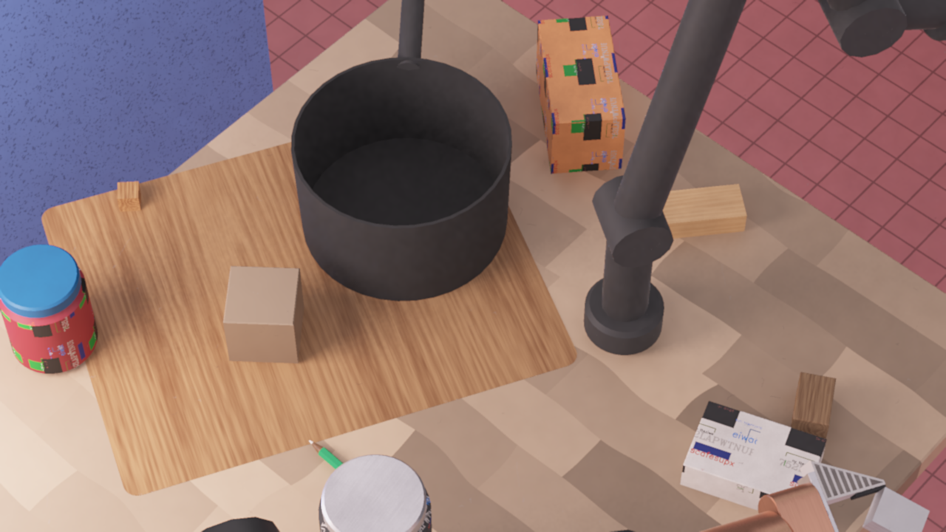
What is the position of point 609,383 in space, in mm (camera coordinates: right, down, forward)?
(122, 105, 1970)

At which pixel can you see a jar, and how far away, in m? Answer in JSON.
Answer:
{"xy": [46, 309], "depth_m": 1.897}

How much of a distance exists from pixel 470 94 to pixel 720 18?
428mm

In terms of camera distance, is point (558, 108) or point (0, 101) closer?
point (558, 108)

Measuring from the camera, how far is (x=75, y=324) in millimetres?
1931

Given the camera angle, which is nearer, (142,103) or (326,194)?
(326,194)

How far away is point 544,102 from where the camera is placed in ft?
6.963

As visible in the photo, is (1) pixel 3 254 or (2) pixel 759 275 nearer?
(2) pixel 759 275

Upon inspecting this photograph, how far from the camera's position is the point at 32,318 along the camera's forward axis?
1.904 m

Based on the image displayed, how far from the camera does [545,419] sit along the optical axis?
1.948m

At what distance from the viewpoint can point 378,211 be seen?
2.079 metres

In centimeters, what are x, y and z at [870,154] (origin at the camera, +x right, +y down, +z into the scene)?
(55.9, -15.8, 309.9)

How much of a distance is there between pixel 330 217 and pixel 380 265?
0.066m

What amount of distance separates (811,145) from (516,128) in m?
1.058

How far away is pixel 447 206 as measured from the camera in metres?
2.083

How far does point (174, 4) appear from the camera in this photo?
2500 millimetres

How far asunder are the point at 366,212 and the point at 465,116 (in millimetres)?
130

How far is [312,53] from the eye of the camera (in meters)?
3.212
